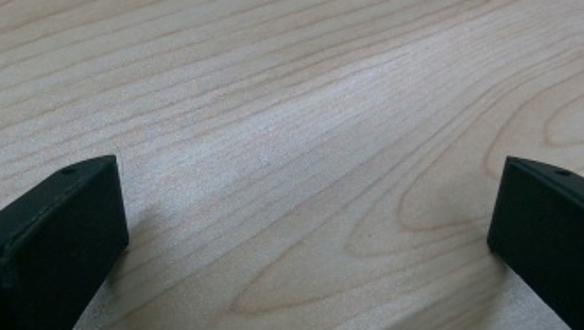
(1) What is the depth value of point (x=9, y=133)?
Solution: Approx. 5.0 in.
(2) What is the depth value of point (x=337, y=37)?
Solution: Approx. 6.0 in.
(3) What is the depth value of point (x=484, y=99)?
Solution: Approx. 5.7 in.
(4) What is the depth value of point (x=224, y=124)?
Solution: Approx. 5.3 in.
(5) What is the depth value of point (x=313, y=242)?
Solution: Approx. 4.7 in.
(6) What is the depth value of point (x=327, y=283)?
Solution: Approx. 4.5 in.
